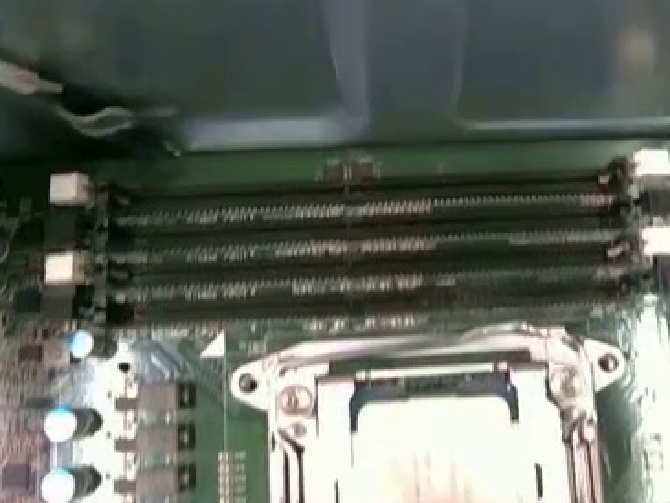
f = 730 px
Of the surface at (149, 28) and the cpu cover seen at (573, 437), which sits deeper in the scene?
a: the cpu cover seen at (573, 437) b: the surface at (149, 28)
a
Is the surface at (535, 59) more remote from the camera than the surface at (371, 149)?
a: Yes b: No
b
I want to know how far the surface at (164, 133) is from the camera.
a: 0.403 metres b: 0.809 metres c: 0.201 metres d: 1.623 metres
c
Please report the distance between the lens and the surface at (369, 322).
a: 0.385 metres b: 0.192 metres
b
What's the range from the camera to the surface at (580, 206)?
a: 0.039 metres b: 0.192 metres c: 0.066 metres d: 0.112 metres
b
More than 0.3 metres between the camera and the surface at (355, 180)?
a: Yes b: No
b
